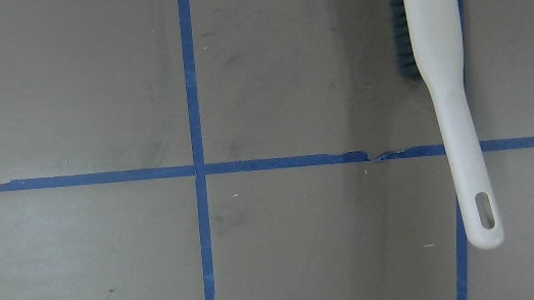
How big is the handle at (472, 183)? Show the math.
True size ~ 12.2 cm
Opposite edges: (449, 90), (489, 248)
Size in pixels = sqrt((489 - 449)**2 + (248 - 90)**2) = 163 px
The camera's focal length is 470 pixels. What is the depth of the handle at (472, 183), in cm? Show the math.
Depth = focal length * true size / size in pixels = 470 * 12.2 / 163 = 35.2 cm
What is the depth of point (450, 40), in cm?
36.3
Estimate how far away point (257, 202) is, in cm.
43.8
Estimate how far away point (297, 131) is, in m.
0.428
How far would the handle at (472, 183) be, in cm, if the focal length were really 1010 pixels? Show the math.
Depth = focal length * true size / size in pixels = 1010 * 12.2 / 163 = 75.6 cm
